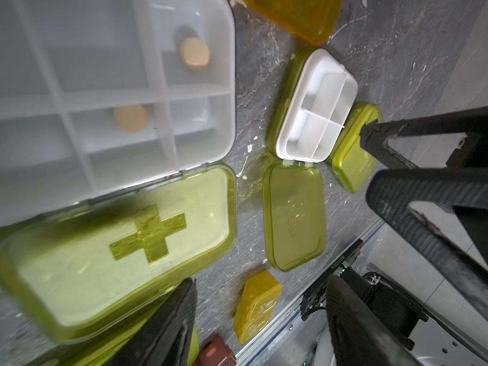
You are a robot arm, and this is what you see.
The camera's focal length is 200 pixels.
Question: In this photo, which way must the yellow-green lid located at [83, 266] travel vertically to reach the white four-cell tray located at [65, 60]: up or down?
Answer: up

Question: Which way sideways should the white four-cell tray located at [65, 60] move so that it sits halfway across the photo horizontally?
Answer: right

Question: To close up the space between the gripper and the yellow-green lid located at [83, 266], which way should the gripper move sideways?
Answer: left

